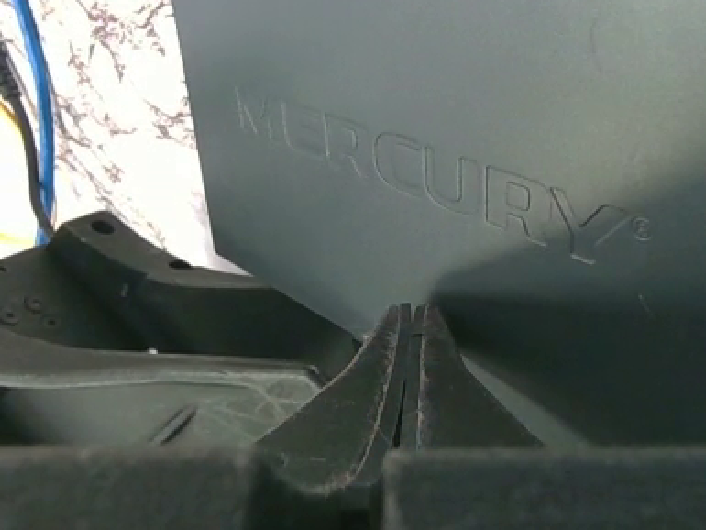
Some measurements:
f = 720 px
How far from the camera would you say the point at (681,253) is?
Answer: about 9.8 centimetres
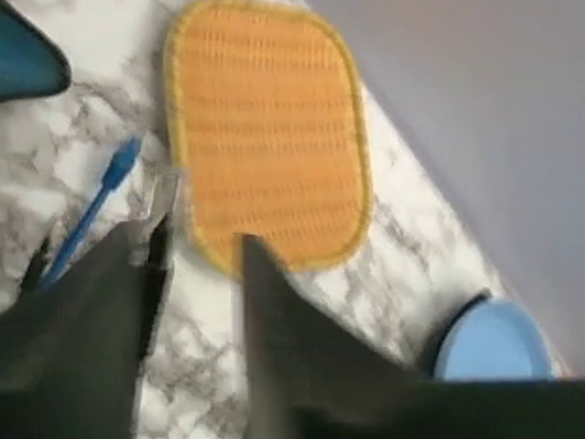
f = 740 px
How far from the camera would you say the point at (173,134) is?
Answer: about 46.0 centimetres
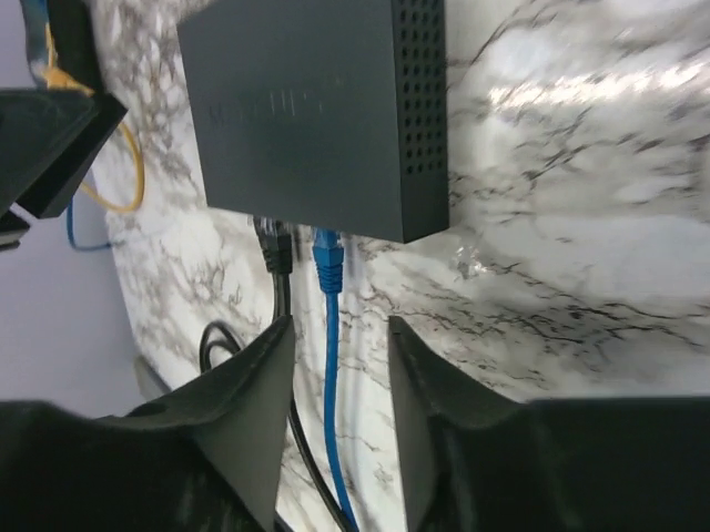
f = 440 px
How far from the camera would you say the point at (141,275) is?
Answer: about 53.4 centimetres
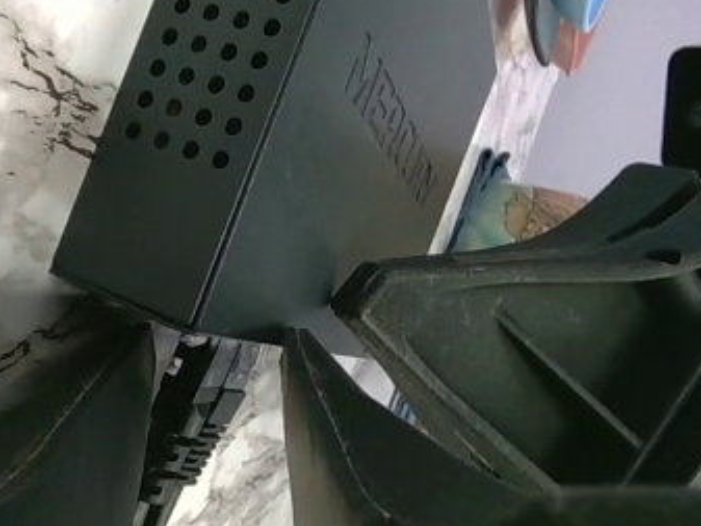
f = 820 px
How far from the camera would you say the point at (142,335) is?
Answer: about 14.2 centimetres
